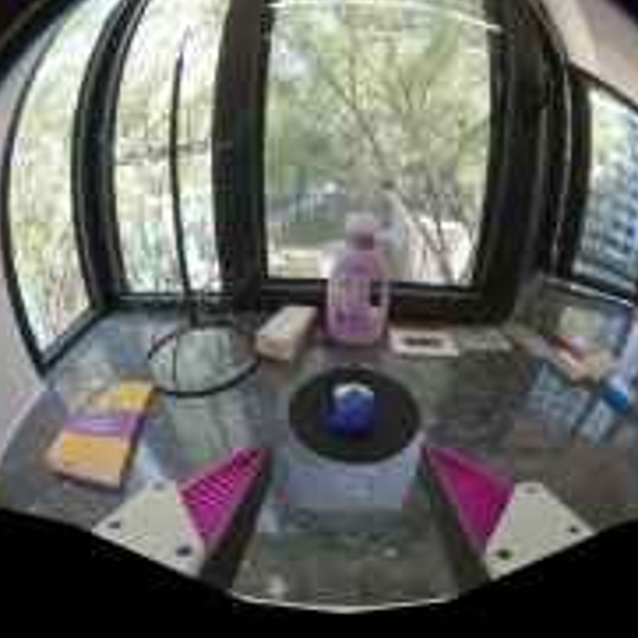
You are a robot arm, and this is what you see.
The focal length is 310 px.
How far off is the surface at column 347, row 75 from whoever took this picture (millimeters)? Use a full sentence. From the look of it, the surface at column 347, row 75 is 520 mm from the camera.
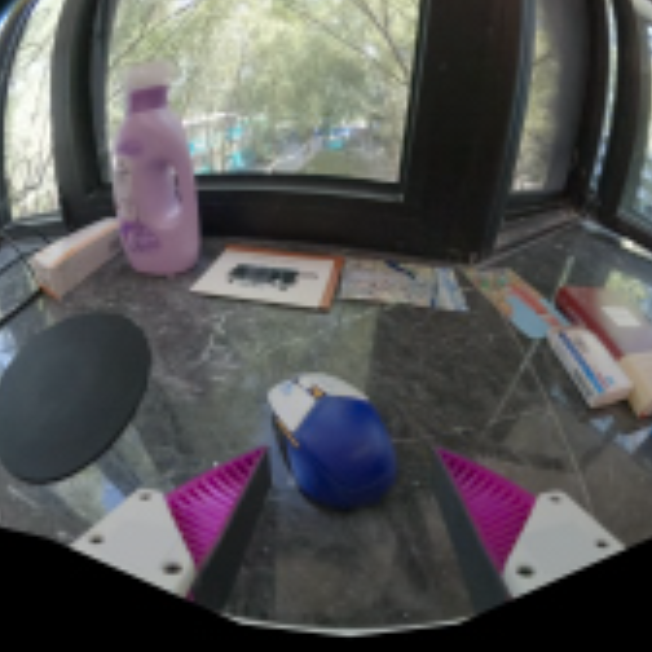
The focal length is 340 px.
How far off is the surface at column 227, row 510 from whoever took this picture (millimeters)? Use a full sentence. From the look of it, the surface at column 227, row 510 is 96 mm from the camera.
